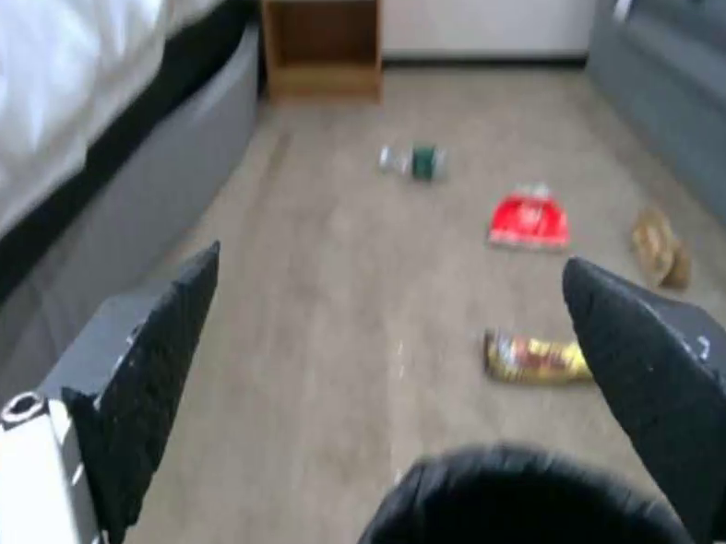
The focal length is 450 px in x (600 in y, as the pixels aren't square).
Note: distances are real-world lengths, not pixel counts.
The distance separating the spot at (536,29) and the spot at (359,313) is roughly 138.6 centimetres.
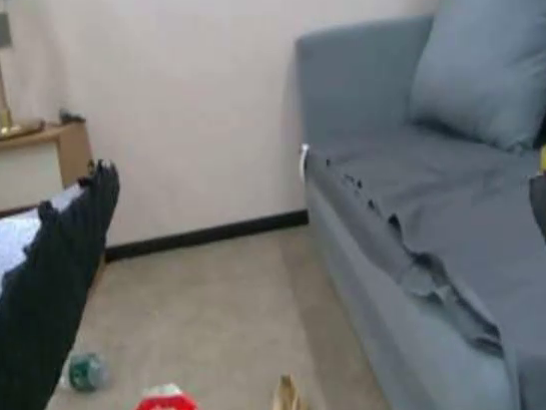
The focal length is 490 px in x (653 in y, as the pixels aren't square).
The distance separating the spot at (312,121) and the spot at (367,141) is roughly 33.6 centimetres.
